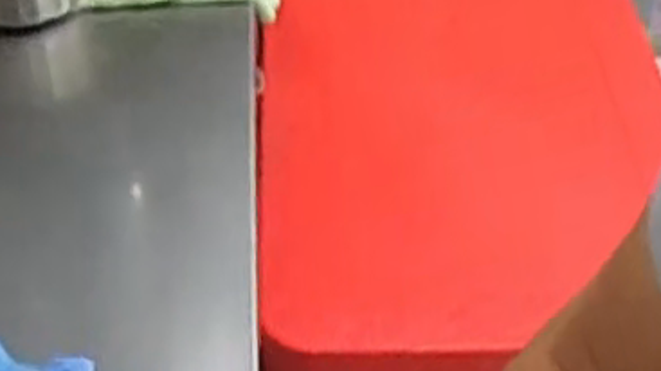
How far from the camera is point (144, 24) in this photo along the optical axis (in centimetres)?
100.5

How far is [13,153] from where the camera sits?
3.072ft

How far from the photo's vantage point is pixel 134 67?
101.7 cm

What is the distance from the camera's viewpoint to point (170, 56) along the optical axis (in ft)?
3.350

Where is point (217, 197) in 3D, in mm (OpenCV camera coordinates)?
(-95, 10, 955)

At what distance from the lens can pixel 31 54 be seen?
97.3 centimetres

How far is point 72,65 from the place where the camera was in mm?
990

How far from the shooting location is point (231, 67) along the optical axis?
41.18 inches

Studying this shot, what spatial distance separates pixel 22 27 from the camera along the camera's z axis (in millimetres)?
961

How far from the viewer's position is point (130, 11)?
99.7 centimetres

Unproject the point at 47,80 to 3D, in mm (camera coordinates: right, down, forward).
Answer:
(-246, -92, 979)

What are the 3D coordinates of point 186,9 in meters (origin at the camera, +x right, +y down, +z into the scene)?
(-0.128, -0.156, 0.999)
